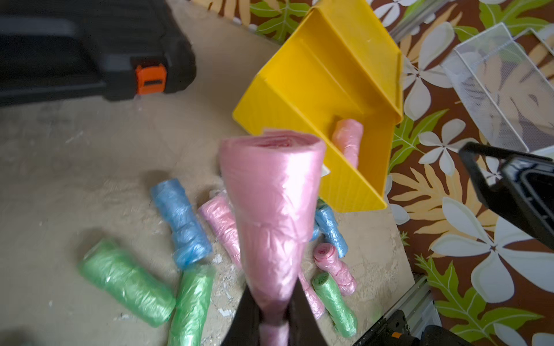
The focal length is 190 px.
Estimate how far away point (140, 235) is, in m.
0.251
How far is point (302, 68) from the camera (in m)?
0.292
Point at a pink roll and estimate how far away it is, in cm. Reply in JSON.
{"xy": [326, 254], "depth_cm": 37.6}
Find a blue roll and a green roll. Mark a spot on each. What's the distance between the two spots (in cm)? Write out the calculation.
Blue roll: at (193, 246), depth ~ 25.0 cm
Green roll: at (108, 267), depth ~ 20.0 cm
Offset across the image ~ 6.7 cm
Depth offset = 25.0 - 20.0 = 5.0 cm
Straight-line distance = sqrt(offset across the image**2 + depth offset**2) = sqrt(6.7**2 + 5.0**2) = 8.4 cm
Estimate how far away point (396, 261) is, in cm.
56.0
